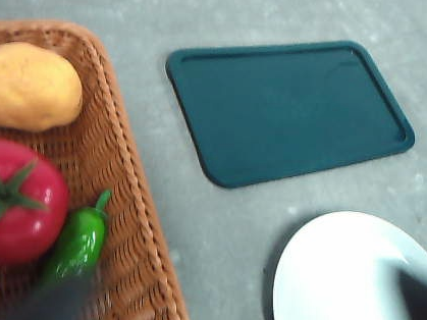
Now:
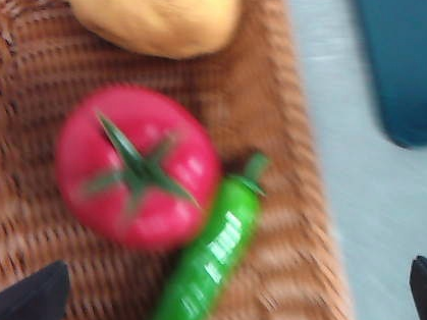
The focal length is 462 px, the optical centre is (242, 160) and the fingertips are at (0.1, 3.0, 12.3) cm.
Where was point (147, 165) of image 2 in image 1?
[8, 190]
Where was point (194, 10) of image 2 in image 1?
[45, 90]
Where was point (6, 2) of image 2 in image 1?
out of view
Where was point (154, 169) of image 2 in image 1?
[14, 193]
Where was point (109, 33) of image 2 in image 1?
out of view
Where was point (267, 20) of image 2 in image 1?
[106, 96]
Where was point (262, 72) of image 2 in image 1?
[104, 132]
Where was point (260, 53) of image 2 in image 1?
[102, 119]
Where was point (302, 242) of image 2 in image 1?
[141, 244]
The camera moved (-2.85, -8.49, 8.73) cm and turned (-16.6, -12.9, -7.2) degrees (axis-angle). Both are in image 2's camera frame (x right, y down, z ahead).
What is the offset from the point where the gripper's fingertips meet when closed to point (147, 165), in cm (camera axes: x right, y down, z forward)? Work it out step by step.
In image 1: (8, 190)
Lens distortion: small
Without the rotation = (8, 190) rotated by (16.6, 12.9, 7.2) degrees = (129, 35)
Shift in y = 35 − 165 = -130 px
Pixels from centre = 35 − 160 = -125 px
Depth = (focal length × move down − pixels from centre × move ahead) / shift = (462 × (-8.49) − (-125) × 8.73) / (-130) = (-3922.38 − (-1091.25)) / (-130) = -2831.13 / (-130) = 21.8 cm
Right of the camera = (x − centre x) × depth / focal length = (147 − 242) × 21.8 / 462 = -4.5 cm
Down from the camera = (y − centre y) × depth / focal length = (165 − 160) × 21.8 / 462 = 0.2 cm
From the fingertips = (right, down, depth) − fingertips = (-4.5, 0.2, 21.8) − (0.1, 3.0, 12.3) = (-4.6, -2.8, 9.5) cm
Between the fingers? no
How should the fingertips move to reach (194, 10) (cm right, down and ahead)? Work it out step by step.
In image 1: (45, 90)
Lens distortion: small
Without the rotation = (45, 90) rotated by (16.6, 12.9, 7.2) degrees = (166, -67)
Shift in y = -67 − 10 = -77 px
Pixels from centre = -67 − 160 = -227 px
Depth = (focal length × move down − pixels from centre × move ahead) / shift = (462 × (-8.49) − (-227) × 8.73) / (-77) = (-3922.38 − (-1981.71)) / (-77) = -1940.67 / (-77) = 25.2 cm
Right of the camera = (x − centre x) × depth / focal length = (194 − 242) × 25.2 / 462 = -2.6 cm
Down from the camera = (y − centre y) × depth / focal length = (10 − 160) × 25.2 / 462 = -8.2 cm
From the fingertips = (right, down, depth) − fingertips = (-2.6, -8.2, 25.2) − (0.1, 3.0, 12.3) = (-2.7, -11.2, 12.9) cm
Between the fingers? no
